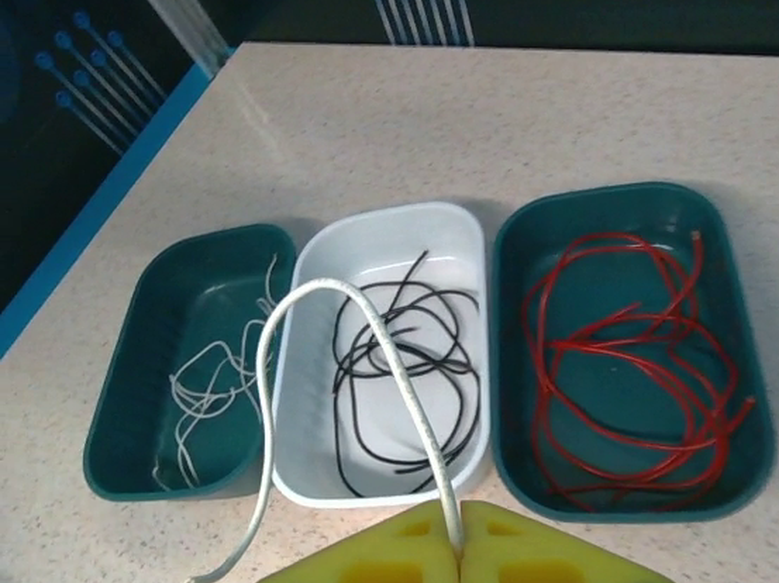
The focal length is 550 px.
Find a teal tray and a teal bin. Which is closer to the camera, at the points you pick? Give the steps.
Teal tray: pixel (662, 213), depth ≈ 42.5 cm
Teal bin: pixel (199, 292), depth ≈ 55.7 cm
Compare the depths: 42.5 < 55.7
Closer: teal tray
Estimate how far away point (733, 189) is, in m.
0.466
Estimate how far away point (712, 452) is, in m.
0.361
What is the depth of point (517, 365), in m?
0.423
